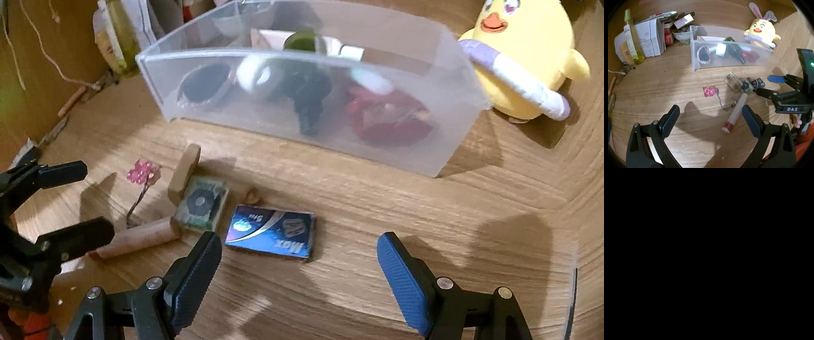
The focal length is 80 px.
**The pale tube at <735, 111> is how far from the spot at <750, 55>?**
15.7 cm.

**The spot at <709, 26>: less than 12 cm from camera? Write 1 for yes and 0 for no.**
0

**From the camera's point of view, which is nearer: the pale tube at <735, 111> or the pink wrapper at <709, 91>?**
The pale tube.

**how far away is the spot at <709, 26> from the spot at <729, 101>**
25.6 cm.

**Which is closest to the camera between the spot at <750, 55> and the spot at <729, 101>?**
The spot at <729, 101>.

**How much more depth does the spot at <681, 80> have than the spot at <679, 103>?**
3.2 cm.

